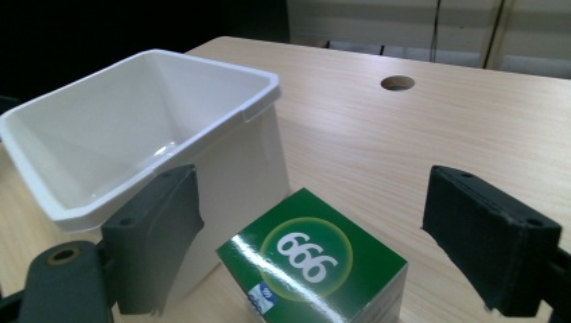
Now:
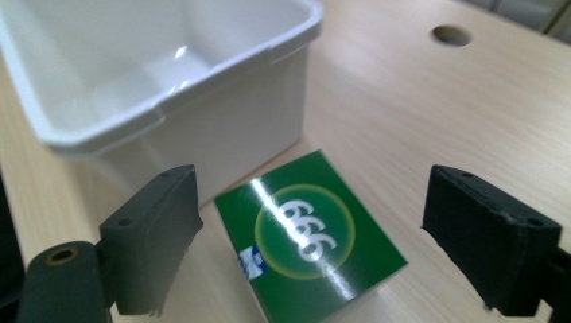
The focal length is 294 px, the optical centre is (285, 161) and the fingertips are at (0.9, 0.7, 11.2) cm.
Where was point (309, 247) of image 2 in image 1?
[313, 270]
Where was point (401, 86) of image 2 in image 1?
[368, 129]
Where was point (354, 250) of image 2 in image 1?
[355, 264]
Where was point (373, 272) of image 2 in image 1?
[377, 278]
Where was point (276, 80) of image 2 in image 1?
[253, 138]
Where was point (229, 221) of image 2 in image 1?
[234, 266]
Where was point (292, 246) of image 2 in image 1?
[298, 273]
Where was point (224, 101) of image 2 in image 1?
[211, 162]
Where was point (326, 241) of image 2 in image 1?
[327, 261]
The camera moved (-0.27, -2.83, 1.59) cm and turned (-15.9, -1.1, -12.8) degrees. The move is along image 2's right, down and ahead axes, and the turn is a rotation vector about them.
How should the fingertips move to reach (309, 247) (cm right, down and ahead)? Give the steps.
Same point in image 1: (313, 270)
Lens distortion: small
Corrected for the turn = (313, 270) rotated by (15.9, 1.1, 12.8) degrees = (302, 188)
Shift in y = 188 - 247 = -59 px
Pixels from centre = 188 - 161 = 27 px
Depth = (focal length · move down - pixels from centre · move ahead) / shift = (294 · (-2.83) - 27 · 1.59) / (-59) = (-832.02 - 42.93) / (-59) = -874.95 / (-59) = 14.8 cm
Right of the camera = (x - centre x) · depth / focal length = (309 - 285) · 14.8 / 294 = 1.2 cm
Down from the camera = (y - centre y) · depth / focal length = (247 - 161) · 14.8 / 294 = 4.3 cm
Offset = (right, down, depth) - fingertips = (1.2, 4.3, 14.8) - (0.9, 0.7, 11.2) = (0.3, 3.6, 3.6) cm
Between the fingers? no
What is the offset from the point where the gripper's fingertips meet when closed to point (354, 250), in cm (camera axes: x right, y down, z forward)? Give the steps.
Same point in image 1: (355, 264)
Lens distortion: small
Corrected for the turn = (355, 264) rotated by (15.9, 1.1, 12.8) degrees = (342, 192)
Shift in y = 192 - 250 = -58 px
Pixels from centre = 192 - 161 = 31 px
Depth = (focal length · move down - pixels from centre · move ahead) / shift = (294 · (-2.83) - 31 · 1.59) / (-58) = (-832.02 - 49.29) / (-58) = -881.31 / (-58) = 15.2 cm
Right of the camera = (x - centre x) · depth / focal length = (354 - 285) · 15.2 / 294 = 3.6 cm
Down from the camera = (y - centre y) · depth / focal length = (250 - 161) · 15.2 / 294 = 4.6 cm
Offset = (right, down, depth) - fingertips = (3.6, 4.6, 15.2) - (0.9, 0.7, 11.2) = (2.7, 3.9, 4.0) cm
Between the fingers? no
